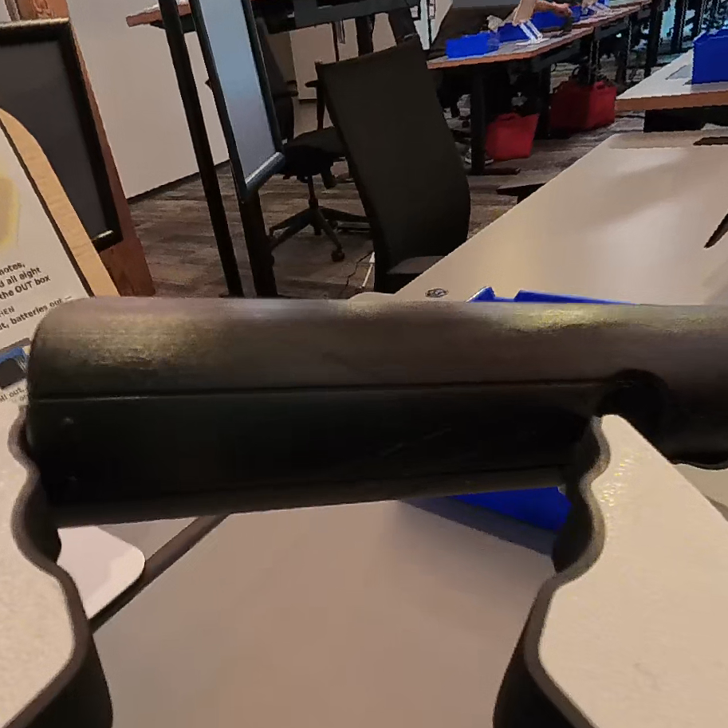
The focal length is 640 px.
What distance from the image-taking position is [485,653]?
1.288 feet

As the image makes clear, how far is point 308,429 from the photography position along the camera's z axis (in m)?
0.112

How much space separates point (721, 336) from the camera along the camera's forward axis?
15.1 cm

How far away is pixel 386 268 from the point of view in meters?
1.480

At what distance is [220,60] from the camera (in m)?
0.940

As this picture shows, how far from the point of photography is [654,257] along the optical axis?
105.0 centimetres

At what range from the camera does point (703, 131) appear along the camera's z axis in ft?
5.875
